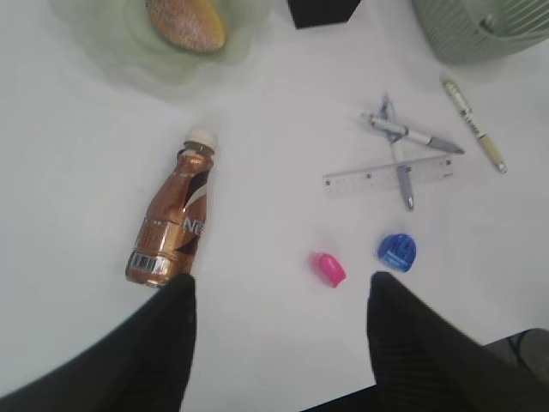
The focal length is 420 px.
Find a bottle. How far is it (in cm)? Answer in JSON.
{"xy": [166, 244], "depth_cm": 38.2}
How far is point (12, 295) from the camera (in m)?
0.40
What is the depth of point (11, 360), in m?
0.39
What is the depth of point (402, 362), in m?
0.09
